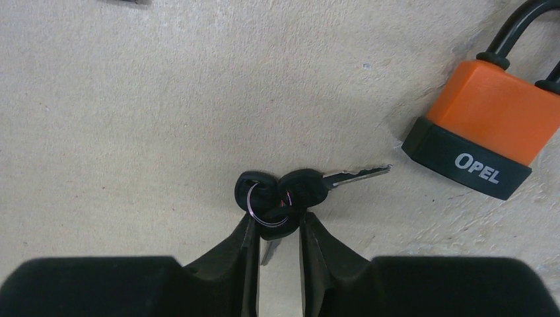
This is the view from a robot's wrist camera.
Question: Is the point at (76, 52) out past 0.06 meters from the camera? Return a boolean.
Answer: true

